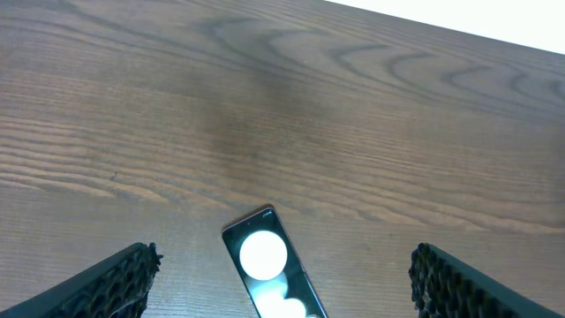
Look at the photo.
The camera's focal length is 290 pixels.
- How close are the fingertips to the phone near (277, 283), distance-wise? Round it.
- approximately 0.26 meters
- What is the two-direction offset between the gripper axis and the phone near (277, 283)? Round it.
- left by 0.01 meters; down by 0.20 meters
